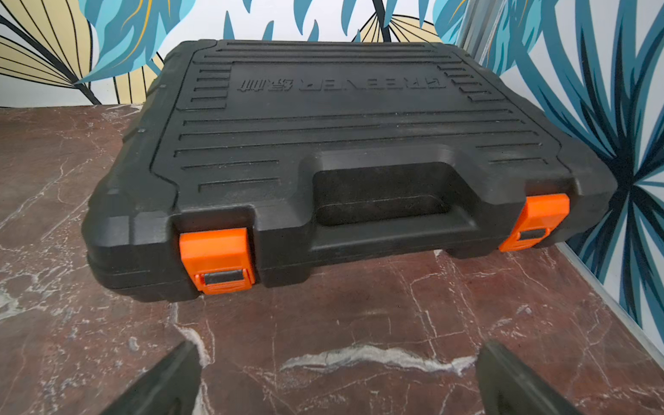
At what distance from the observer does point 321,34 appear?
0.387 meters

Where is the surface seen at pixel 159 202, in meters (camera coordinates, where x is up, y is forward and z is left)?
(0.003, 0.163, 0.096)

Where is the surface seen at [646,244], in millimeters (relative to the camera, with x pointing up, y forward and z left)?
(-31, 254, -282)

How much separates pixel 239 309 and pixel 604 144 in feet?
1.189

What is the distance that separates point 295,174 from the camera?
185 millimetres

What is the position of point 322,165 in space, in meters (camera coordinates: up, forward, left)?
(0.028, 0.199, 0.007)

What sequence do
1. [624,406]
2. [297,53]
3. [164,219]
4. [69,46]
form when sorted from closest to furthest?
[164,219] < [624,406] < [297,53] < [69,46]

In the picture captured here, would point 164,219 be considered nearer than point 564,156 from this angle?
Yes

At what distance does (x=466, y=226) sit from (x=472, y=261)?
0.191 feet

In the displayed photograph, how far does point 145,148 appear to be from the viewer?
192mm

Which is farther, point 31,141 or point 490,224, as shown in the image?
point 31,141

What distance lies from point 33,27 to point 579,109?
2.011 feet

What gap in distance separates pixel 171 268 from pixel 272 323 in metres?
0.075

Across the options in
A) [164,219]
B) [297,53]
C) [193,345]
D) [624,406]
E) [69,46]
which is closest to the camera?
[193,345]

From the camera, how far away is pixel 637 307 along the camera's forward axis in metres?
0.269

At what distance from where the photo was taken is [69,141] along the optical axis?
1.032ft

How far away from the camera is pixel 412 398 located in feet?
0.593

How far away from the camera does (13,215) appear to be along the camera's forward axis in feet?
0.817

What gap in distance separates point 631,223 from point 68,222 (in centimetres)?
49.9

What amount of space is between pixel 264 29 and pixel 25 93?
1.028 feet

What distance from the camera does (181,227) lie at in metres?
0.164

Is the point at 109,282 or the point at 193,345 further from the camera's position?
the point at 109,282

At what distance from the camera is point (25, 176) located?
0.279 metres
